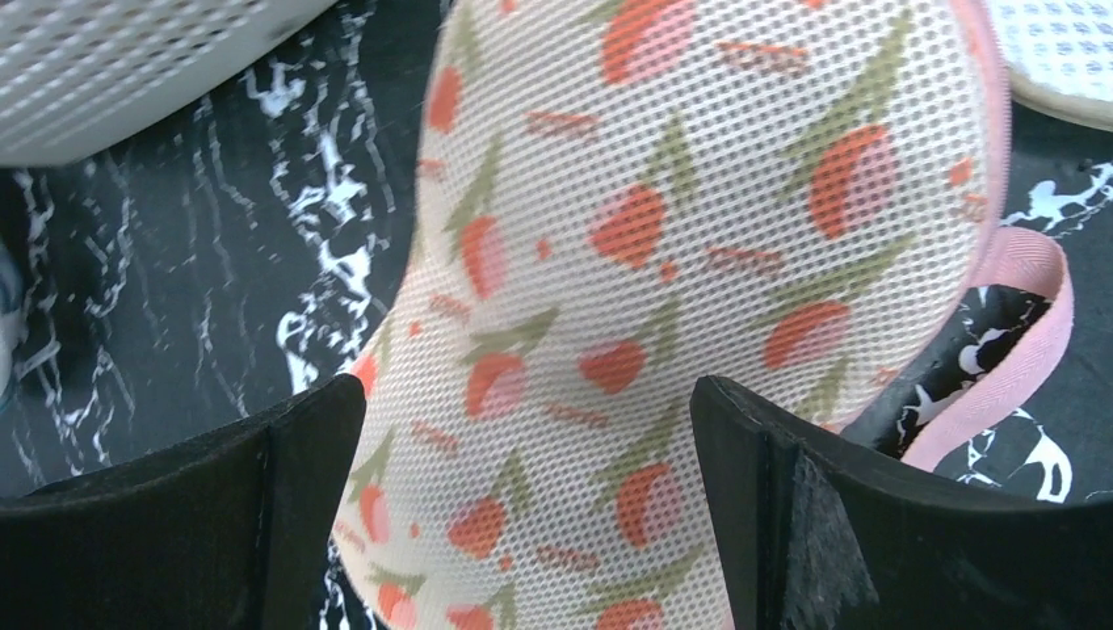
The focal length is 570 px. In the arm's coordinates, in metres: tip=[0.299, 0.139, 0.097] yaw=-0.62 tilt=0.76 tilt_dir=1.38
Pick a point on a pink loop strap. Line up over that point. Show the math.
Pink loop strap: at (1025, 259)
Going straight down, the gripper lands at: (567, 356)
Error right in the picture ~ 0.132 m
Error up in the picture ~ 0.030 m
Picture right, in the arm's axes = (cos(yaw), sin(yaw)) = (cos(-0.62), sin(-0.62)) = (0.814, -0.581)
Picture up, in the arm's axes = (-sin(yaw), cos(yaw)) = (0.581, 0.814)
Move = error right * picture right + error up * picture up = 0.132 * (0.814, -0.581) + 0.030 * (0.581, 0.814) = (0.125, -0.052) m
New position = tip + move = (0.299, 0.139) + (0.125, -0.052) = (0.424, 0.087) m
Distance to move = sqrt(0.125**2 + (-0.052)**2) = 0.135 m
Lined up before the move (within 0.02 m)? 0.135 >= 0.02, so no
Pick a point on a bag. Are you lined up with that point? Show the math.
Bag: at (713, 169)
Going straight down, the gripper lands at: (567, 356)
Error right in the picture ~ 0.042 m
Error up in the picture ~ 0.056 m
Picture right, in the arm's axes = (cos(yaw), sin(yaw)) = (cos(-0.62), sin(-0.62)) = (0.814, -0.581)
Picture up, in the arm's axes = (-sin(yaw), cos(yaw)) = (0.581, 0.814)
Move = error right * picture right + error up * picture up = 0.042 * (0.814, -0.581) + 0.056 * (0.581, 0.814) = (0.067, 0.021) m
New position = tip + move = (0.299, 0.139) + (0.067, 0.021) = (0.366, 0.160) m
Distance to move = sqrt(0.067**2 + 0.021**2) = 0.070 m
Lined up (within 0.02 m)? 0.070 >= 0.02, so no
